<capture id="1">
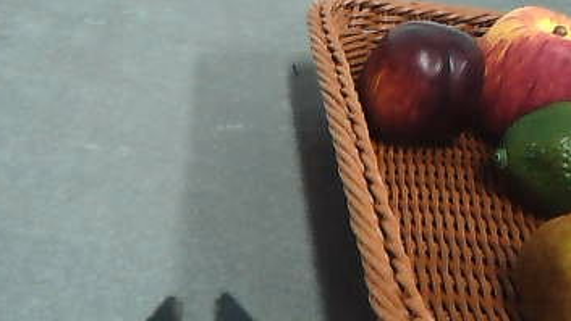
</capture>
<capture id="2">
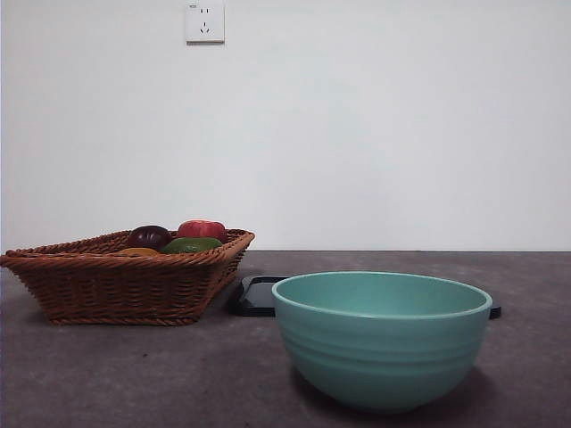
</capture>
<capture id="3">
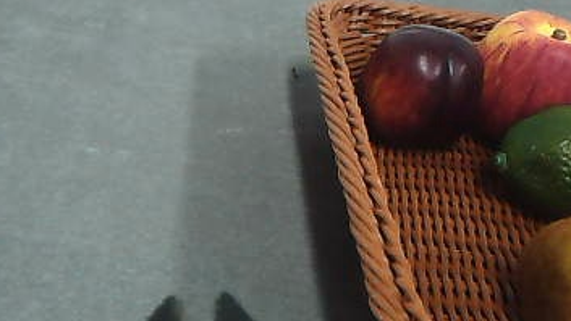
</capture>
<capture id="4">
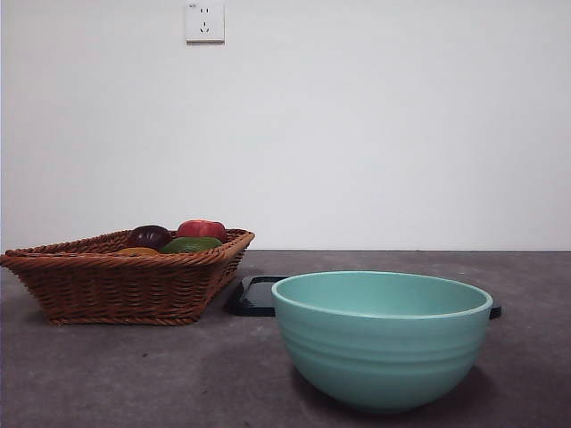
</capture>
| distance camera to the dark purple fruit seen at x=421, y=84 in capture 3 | 363 millimetres. |
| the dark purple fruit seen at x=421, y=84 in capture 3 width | 59 millimetres. |
